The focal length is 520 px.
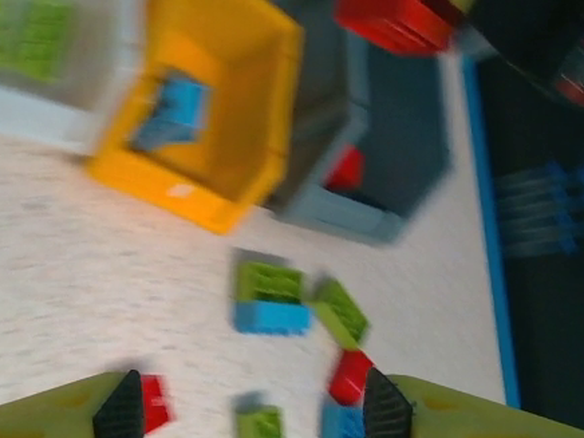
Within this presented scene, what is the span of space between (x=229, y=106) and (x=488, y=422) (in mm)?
398

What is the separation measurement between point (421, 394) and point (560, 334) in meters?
0.781

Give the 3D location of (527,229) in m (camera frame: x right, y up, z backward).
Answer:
(0.354, -0.016, -0.819)

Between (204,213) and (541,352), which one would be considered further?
(541,352)

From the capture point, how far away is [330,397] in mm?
487

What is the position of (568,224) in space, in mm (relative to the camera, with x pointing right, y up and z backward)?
(395, -7, -779)

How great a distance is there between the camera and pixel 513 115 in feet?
2.820

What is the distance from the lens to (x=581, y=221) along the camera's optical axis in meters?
0.768

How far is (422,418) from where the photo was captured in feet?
0.238

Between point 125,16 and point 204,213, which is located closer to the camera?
point 125,16

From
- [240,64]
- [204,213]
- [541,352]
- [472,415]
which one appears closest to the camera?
[472,415]

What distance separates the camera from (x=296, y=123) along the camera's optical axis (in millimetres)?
440

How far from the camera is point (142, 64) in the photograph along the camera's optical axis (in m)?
0.310

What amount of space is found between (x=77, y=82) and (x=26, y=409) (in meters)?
0.307

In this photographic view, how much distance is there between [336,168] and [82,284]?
265 mm

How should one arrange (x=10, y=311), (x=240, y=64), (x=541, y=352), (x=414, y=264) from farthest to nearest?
(x=541, y=352) → (x=414, y=264) → (x=240, y=64) → (x=10, y=311)

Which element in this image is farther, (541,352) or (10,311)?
(541,352)

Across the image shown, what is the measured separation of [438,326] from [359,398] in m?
0.200

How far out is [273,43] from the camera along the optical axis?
0.427 m

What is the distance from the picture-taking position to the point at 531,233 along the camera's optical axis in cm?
81.3

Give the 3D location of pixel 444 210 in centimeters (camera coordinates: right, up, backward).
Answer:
(20.3, 1.1, -72.1)

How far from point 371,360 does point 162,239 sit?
10.62 inches

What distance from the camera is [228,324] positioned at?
1.370 feet
